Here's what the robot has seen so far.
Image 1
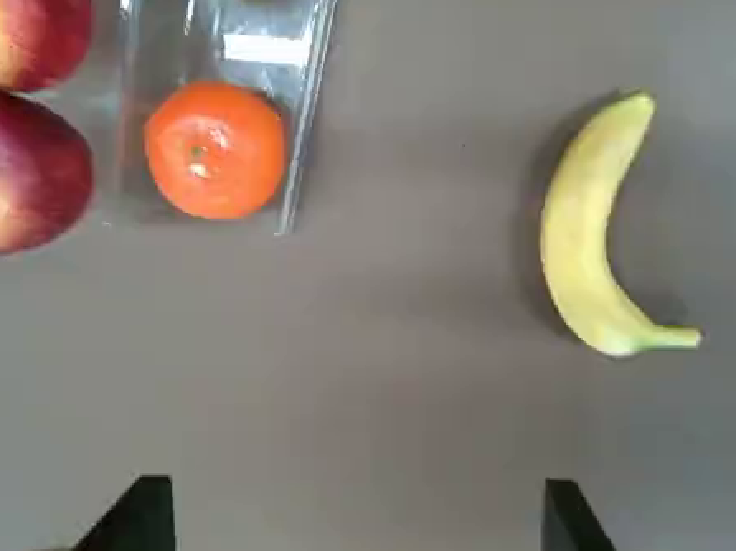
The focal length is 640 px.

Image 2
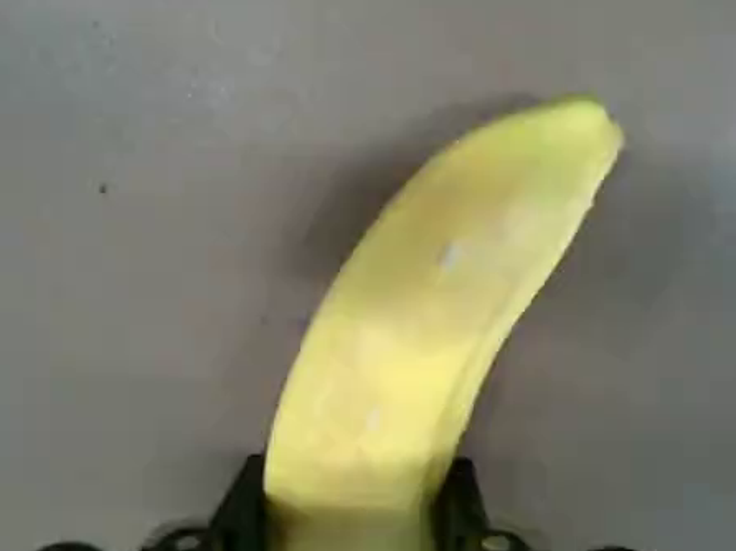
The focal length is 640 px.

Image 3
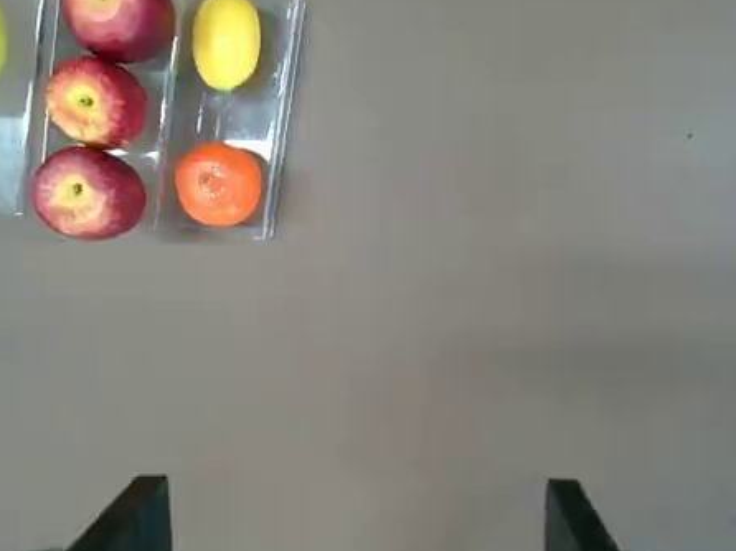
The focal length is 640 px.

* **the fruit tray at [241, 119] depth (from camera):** 24.7 inches
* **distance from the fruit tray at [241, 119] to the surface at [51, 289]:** 10.5 inches
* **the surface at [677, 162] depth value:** 23.9 inches
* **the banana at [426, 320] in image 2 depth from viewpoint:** 4.8 inches
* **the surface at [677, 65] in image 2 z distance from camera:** 5.5 inches
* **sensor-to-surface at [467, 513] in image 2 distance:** 4.8 inches
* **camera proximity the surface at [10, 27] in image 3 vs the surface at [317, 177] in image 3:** the surface at [10, 27] in image 3
